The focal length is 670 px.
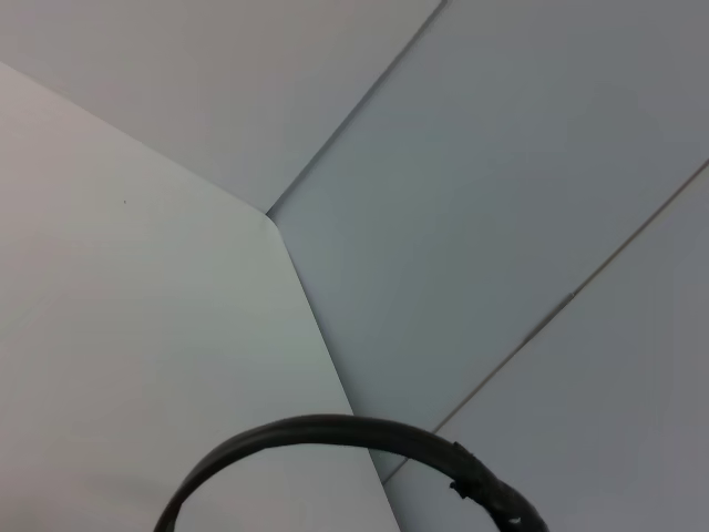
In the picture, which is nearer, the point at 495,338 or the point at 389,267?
the point at 495,338

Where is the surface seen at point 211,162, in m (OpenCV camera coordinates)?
(-0.166, -0.116, 0.741)

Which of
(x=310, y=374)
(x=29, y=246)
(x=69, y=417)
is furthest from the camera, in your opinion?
(x=310, y=374)

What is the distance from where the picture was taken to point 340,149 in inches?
29.62

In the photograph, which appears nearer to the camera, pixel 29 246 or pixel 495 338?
pixel 29 246

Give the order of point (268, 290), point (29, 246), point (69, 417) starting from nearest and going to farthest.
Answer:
point (69, 417) → point (29, 246) → point (268, 290)

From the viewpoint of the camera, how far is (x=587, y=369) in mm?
444

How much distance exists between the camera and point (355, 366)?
1.979 ft

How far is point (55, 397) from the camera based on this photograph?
35.6 cm

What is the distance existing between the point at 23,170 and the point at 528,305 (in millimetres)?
388

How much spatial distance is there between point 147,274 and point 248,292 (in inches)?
4.50

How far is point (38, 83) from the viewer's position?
0.64 metres

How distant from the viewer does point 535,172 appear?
53.7 cm

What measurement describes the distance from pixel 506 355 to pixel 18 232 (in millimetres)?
346

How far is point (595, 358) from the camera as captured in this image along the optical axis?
0.44 meters

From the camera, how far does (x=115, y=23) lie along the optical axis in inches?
24.67

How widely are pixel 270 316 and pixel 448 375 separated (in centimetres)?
17.2

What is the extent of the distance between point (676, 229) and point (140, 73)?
503 millimetres

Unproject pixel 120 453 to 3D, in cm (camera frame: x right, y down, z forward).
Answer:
(-12.7, 9.8, 35.6)

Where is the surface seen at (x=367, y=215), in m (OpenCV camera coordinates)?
(0.005, -0.052, 0.673)

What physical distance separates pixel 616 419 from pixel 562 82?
0.28 metres

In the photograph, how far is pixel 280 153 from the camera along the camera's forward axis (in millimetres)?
759

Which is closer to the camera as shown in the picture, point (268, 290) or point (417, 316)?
point (417, 316)
